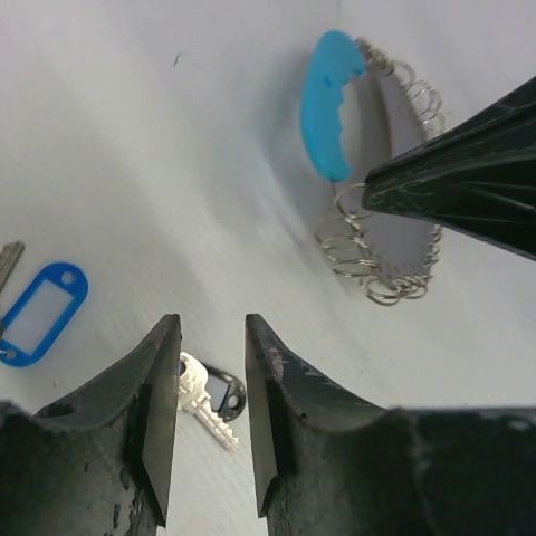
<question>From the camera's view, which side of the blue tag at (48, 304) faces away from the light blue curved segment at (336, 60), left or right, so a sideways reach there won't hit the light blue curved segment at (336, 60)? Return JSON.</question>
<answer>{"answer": "left"}</answer>
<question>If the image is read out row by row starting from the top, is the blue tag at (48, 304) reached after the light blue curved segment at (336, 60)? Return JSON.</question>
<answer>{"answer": "yes"}</answer>
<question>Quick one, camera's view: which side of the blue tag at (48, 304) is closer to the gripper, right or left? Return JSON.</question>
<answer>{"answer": "right"}</answer>
